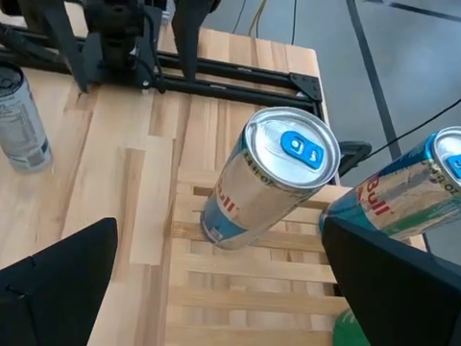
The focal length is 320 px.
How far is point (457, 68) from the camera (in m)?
2.21
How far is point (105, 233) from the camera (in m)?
0.09
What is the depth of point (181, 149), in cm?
50.8
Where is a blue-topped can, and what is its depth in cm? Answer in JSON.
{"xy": [441, 183], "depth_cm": 18.1}
